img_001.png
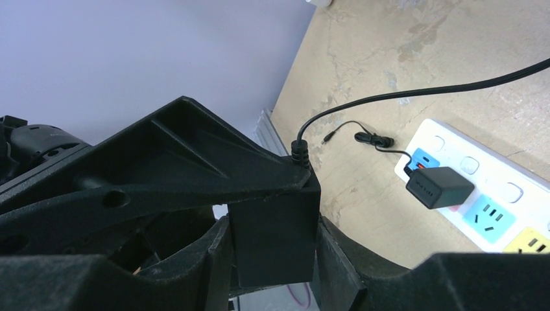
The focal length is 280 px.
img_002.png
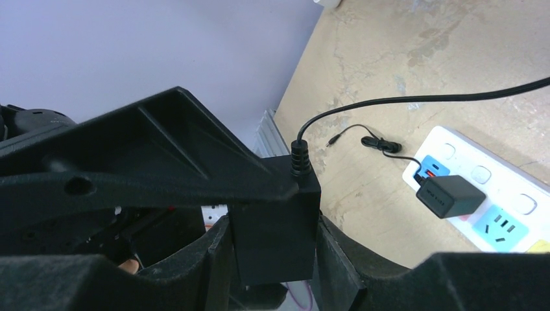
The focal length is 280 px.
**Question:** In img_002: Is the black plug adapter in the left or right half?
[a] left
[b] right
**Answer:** b

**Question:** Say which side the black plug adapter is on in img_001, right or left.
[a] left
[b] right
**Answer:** b

